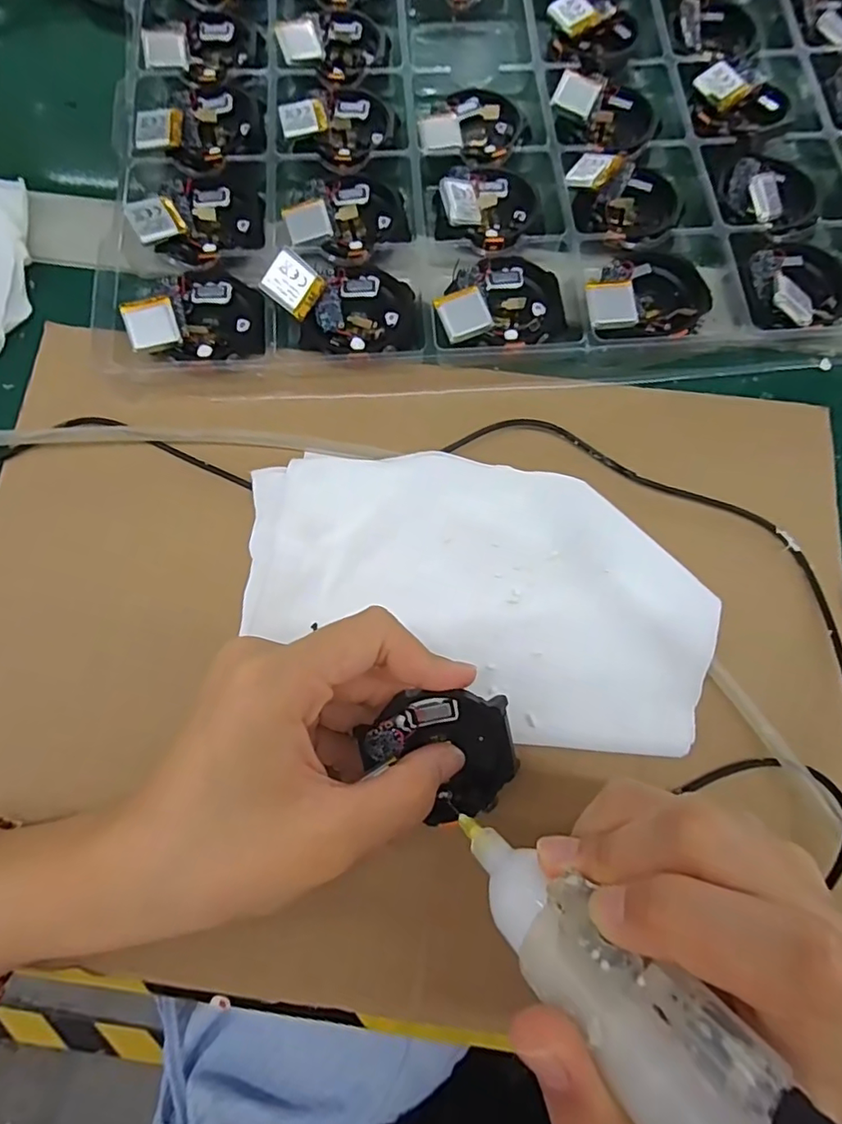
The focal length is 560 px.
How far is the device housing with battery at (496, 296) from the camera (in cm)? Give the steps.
Edges: (434, 301), (562, 301)
Real span ≈ 6.0 cm
Span in pixels = 562 - 434 = 128 px
Depth = focal length × real span / span in pixels = 560 × 6.0 / 128 = 26.2 cm
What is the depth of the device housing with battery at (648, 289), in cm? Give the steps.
Edges: (585, 295), (711, 295)
Real span ≈ 5.9 cm
Span in pixels = 711 - 585 = 126 px
Depth = focal length × real span / span in pixels = 560 × 5.9 / 126 = 26.2 cm
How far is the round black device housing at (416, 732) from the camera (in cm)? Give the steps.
Edges: (361, 761), (518, 761)
Real span ≈ 5.5 cm
Span in pixels = 518 - 361 = 157 px
Depth = focal length × real span / span in pixels = 560 × 5.5 / 157 = 19.6 cm
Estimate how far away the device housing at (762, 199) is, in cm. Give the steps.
Edges: (719, 194), (816, 194)
Real span ≈ 4.9 cm
Span in pixels = 816 - 719 = 97 px
Depth = focal length × real span / span in pixels = 560 × 4.9 / 97 = 28.3 cm
